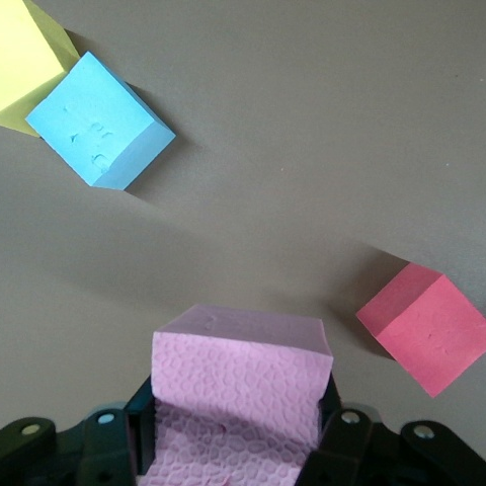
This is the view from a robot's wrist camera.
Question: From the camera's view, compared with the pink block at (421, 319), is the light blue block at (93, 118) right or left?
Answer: left

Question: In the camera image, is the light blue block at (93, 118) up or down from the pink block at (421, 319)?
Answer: up

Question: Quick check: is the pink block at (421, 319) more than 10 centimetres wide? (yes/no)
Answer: no

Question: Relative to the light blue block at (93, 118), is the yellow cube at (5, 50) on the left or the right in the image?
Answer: left

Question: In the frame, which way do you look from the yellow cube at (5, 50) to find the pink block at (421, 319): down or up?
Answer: down

